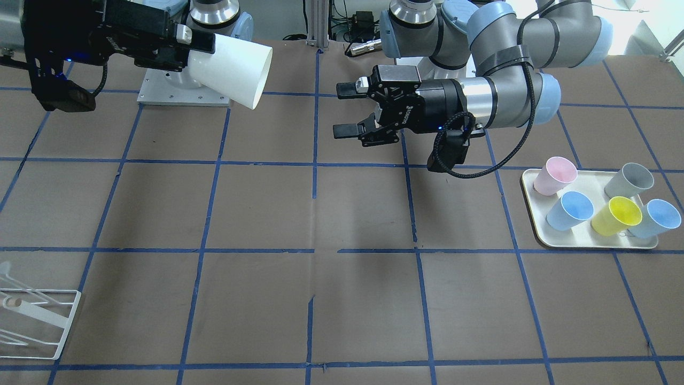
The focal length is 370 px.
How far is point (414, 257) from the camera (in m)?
0.857
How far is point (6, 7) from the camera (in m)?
0.367
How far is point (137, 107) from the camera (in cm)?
104.1
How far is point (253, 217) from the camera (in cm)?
89.3
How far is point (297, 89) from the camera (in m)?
1.099
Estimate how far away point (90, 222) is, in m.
0.863
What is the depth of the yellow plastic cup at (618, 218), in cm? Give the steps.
Actual span ≈ 10.1 cm
Edge pixels: (604, 235), (633, 201)
Span in the image = √((633 − 604)² + (235 − 201)²) = 45 px
Distance from the camera = focal length × actual span ÷ span in the image = 370 × 10.1 ÷ 45 = 83.0 cm
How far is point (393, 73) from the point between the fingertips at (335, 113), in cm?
10.0
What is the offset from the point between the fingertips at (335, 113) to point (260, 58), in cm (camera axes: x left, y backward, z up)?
8.6, 9.2, 4.3
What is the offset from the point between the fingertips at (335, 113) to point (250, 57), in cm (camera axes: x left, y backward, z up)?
9.7, 9.4, 4.4
